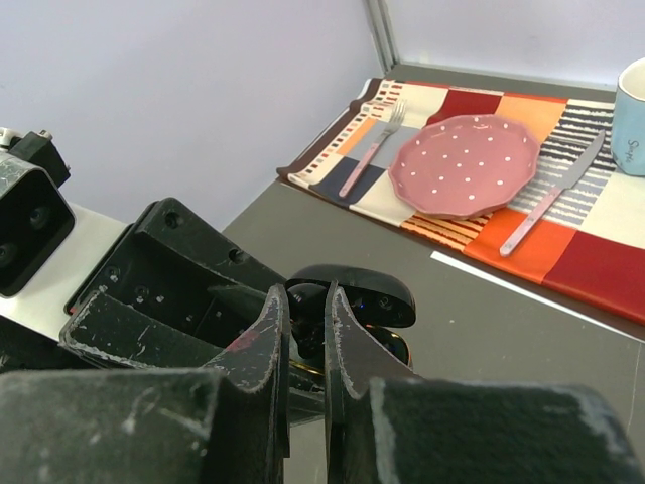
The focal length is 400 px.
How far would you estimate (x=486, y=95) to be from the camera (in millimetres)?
623

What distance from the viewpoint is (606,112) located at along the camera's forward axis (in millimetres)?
518

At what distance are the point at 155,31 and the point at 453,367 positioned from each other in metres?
0.57

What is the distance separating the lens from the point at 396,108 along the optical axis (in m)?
0.69

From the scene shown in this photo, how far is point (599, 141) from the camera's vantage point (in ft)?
1.64

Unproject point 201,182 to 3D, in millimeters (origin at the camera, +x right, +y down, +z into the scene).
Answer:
(-204, -106, 662)

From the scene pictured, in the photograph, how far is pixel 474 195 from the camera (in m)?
0.51

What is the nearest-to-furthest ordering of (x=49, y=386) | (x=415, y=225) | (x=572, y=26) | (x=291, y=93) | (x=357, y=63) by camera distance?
(x=49, y=386)
(x=415, y=225)
(x=572, y=26)
(x=291, y=93)
(x=357, y=63)

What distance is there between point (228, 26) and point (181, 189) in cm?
26.0

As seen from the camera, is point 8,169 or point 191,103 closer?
point 8,169

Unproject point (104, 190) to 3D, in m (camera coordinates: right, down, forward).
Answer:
(-0.317, -0.080, 0.569)

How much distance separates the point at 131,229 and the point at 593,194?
496 mm

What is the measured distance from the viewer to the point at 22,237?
0.481 feet

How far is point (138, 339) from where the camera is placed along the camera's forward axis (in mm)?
152

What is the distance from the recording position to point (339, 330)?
0.10 metres

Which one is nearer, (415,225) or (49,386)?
(49,386)

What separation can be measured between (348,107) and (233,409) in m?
0.79
